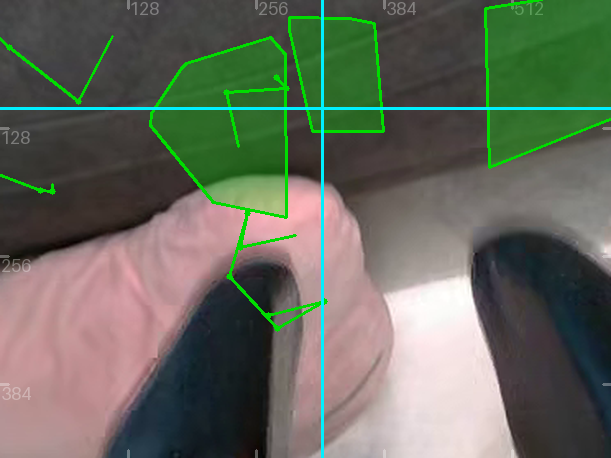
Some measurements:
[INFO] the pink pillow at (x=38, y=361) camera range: 385 millimetres.
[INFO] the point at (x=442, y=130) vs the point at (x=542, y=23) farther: The point at (x=442, y=130).
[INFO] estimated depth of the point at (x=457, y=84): 344 millimetres.
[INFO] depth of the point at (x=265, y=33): 290 millimetres.
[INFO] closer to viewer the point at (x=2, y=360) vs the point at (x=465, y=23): The point at (x=465, y=23).
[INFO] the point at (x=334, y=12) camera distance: 285 millimetres.
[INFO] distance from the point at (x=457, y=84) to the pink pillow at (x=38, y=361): 284 millimetres.
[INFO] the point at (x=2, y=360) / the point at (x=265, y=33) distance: 248 millimetres.
